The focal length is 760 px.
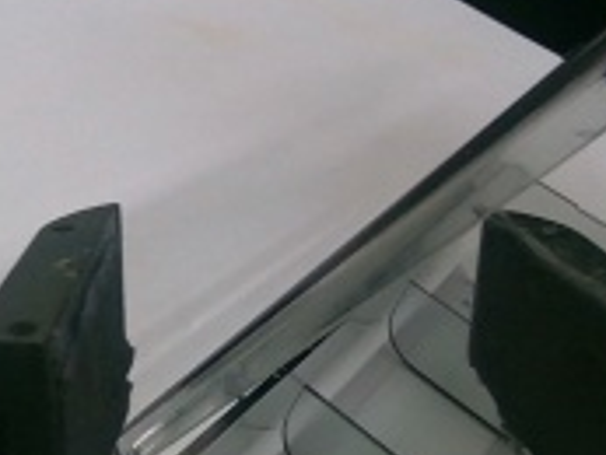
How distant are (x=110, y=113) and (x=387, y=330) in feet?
0.426

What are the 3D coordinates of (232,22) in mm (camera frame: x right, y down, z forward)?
(-36, -104, 386)

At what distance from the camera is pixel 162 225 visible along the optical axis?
9.39 inches

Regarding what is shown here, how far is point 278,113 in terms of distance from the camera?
1.079 feet

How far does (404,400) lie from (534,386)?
0.130m

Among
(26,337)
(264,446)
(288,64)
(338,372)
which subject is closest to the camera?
(26,337)

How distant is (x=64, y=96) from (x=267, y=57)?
0.399ft

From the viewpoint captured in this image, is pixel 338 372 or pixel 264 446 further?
pixel 338 372

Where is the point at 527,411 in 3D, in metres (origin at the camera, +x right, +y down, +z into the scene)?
(0.026, 0.022, 0.091)

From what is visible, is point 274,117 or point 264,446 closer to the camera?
point 264,446

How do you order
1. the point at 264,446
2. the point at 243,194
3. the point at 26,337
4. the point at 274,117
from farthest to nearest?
the point at 274,117 → the point at 243,194 → the point at 264,446 → the point at 26,337

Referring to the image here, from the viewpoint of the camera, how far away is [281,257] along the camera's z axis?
0.248 metres

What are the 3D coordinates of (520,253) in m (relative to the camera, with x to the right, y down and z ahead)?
(0.025, 0.003, 0.093)

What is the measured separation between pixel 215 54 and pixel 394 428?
0.209m

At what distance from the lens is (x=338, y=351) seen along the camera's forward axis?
22.1cm

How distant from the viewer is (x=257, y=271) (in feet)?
0.781

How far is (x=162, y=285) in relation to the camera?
21.7 centimetres

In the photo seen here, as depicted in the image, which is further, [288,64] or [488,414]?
[288,64]

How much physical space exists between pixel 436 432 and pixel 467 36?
0.351 metres

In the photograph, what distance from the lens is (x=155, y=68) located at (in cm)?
32.0

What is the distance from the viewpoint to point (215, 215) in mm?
254

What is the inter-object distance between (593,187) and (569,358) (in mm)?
326

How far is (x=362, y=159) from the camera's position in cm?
32.5
